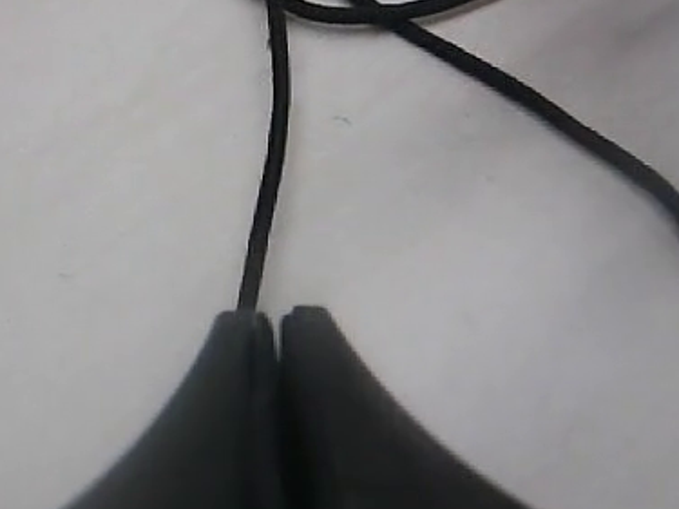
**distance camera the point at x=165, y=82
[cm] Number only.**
33.2

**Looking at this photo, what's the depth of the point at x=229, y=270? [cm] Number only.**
31.1

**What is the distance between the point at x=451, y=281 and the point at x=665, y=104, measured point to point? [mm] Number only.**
104

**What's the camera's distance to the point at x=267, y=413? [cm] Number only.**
9.6

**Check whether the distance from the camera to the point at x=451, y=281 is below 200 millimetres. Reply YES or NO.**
NO

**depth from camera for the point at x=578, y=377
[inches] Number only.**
11.9

